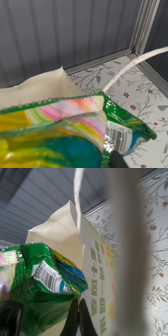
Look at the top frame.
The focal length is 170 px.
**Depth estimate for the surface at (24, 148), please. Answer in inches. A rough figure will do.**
Depth: 3 inches.

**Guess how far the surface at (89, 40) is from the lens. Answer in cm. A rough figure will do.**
I'd estimate 56 centimeters.

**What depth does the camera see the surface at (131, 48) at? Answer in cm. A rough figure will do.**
68 centimeters or so.

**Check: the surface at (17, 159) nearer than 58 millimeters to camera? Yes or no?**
No.

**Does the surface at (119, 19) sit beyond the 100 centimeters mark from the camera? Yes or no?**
No.

